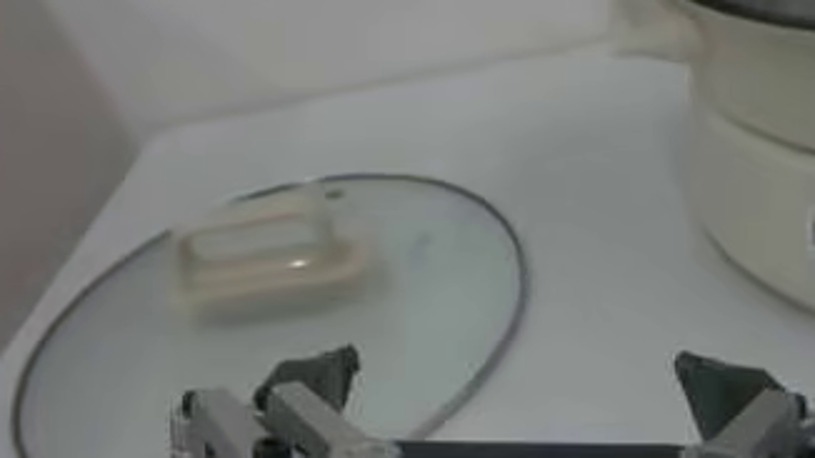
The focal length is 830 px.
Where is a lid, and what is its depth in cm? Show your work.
Pixel: (171, 319)
Opposite edges: (12, 426), (521, 252)
Size in pixels = √((521 − 12)² + (426 − 252)²) = 538 px
True size ≈ 28.1 cm
Distance from the camera = focal length × true size / size in pixels = 830 × 28.1 / 538 = 43.4 cm
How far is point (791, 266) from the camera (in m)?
0.371
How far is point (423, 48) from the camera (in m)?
0.729
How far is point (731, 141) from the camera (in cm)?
37.6
